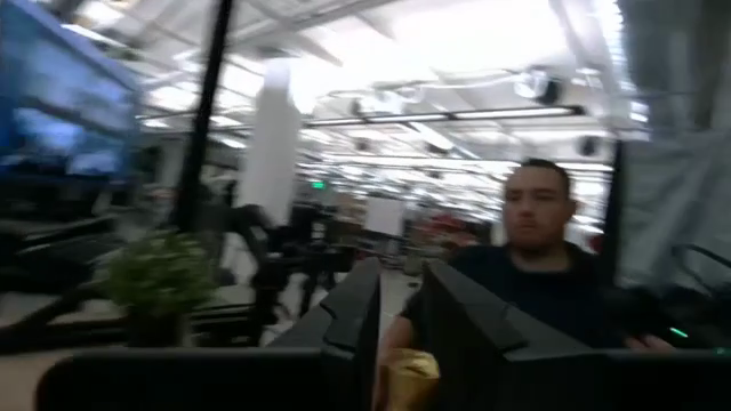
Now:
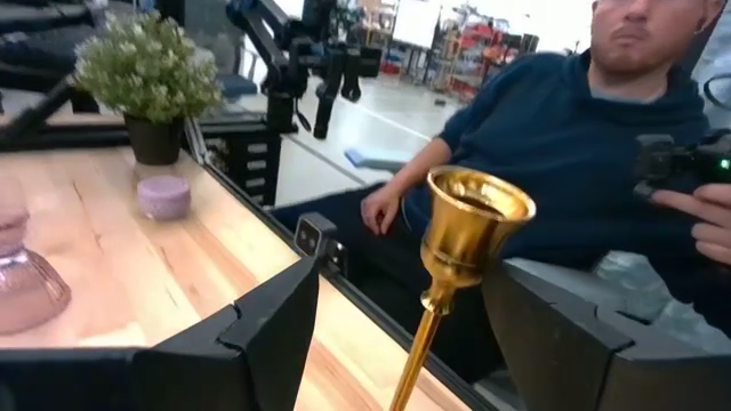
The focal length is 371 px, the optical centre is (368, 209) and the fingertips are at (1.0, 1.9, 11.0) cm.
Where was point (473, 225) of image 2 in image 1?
[413, 389]
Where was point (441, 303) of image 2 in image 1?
out of view
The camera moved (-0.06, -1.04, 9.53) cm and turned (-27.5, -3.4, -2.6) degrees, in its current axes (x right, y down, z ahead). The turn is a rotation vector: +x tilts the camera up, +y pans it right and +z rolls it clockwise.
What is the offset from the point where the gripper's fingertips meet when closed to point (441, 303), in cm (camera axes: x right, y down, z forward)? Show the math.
Same point in image 1: out of view, so can't triangulate
Estimated depth ≈ 11.2 cm
Right of the camera = (x − centre x) × depth ÷ focal length = (441 − 368) × 11.2 ÷ 371 = 2.2 cm
Down from the camera = (y − centre y) × depth ÷ focal length = (303 − 209) × 11.2 ÷ 371 = 2.8 cm
From the fingertips = (right, down, depth) − fingertips = (2.2, 2.8, 11.2) − (1.0, 1.9, 11.0) = (1.2, 0.9, 0.2) cm
Between the fingers? yes
